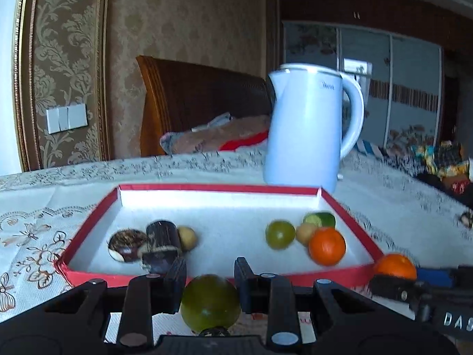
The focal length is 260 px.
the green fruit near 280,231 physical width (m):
0.034
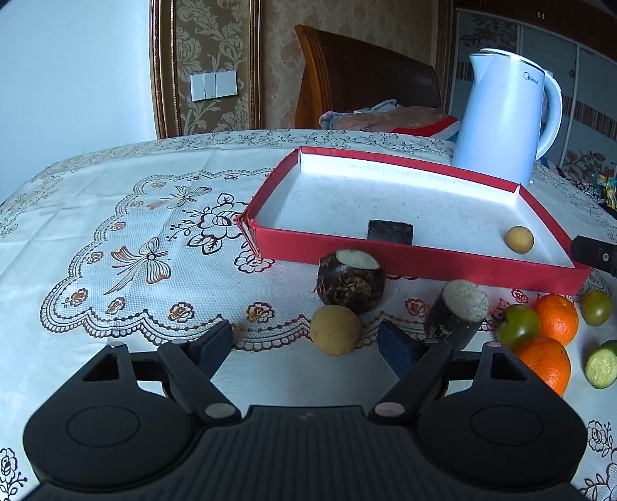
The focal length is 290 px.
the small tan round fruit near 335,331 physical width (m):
0.028
